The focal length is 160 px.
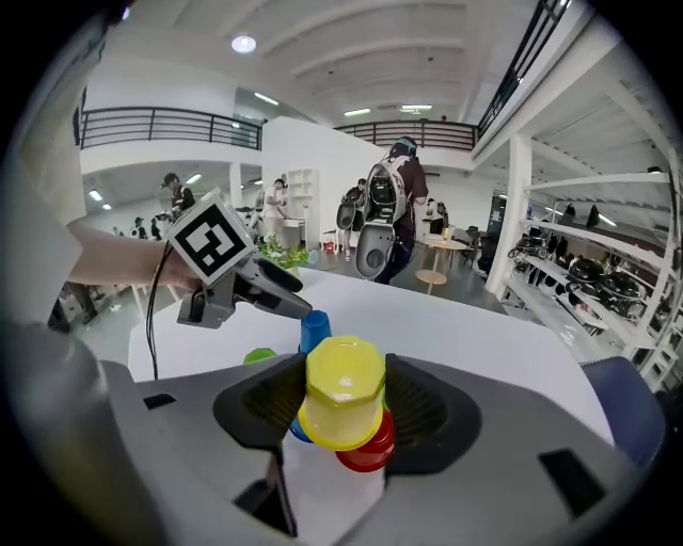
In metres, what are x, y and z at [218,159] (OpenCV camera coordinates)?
(-3.336, -2.994, 3.075)

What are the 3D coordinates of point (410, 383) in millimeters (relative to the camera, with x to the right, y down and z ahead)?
(32, 54, 67)

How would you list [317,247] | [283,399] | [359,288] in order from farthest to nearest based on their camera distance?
[317,247] → [359,288] → [283,399]

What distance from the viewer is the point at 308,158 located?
354.8 cm

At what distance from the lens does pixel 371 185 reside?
1.172 meters

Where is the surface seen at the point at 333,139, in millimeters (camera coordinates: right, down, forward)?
(-277, -3171, 3183)

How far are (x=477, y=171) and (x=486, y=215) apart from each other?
61.81 inches

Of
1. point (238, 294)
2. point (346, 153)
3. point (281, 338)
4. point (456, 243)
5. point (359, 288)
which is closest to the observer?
point (238, 294)

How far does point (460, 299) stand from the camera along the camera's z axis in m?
2.012

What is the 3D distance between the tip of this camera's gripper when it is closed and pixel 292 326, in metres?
0.284

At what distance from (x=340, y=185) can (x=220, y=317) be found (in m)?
3.972

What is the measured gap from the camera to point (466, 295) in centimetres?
210.4

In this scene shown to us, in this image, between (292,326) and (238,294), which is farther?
(292,326)

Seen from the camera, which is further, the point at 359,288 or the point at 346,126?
the point at 346,126

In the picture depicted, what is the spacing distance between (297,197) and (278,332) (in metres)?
4.305

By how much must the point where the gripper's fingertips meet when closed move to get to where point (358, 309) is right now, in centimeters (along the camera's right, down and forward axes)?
(4.2, 4.6, 32.3)

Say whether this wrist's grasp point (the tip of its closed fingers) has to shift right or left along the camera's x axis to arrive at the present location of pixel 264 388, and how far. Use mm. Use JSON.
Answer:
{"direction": "left", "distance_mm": 29}

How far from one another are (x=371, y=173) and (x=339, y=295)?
3.541 feet

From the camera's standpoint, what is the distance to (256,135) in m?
3.810

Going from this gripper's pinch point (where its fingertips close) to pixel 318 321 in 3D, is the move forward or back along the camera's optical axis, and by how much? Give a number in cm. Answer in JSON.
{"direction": "forward", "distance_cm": 15.2}

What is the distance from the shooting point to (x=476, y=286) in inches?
95.37

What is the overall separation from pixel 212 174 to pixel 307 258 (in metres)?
5.685

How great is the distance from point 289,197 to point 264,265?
4.490 m

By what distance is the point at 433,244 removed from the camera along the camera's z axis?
1516 millimetres

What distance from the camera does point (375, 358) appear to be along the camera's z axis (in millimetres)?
97

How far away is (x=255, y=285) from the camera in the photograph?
0.174 m

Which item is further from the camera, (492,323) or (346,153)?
(346,153)
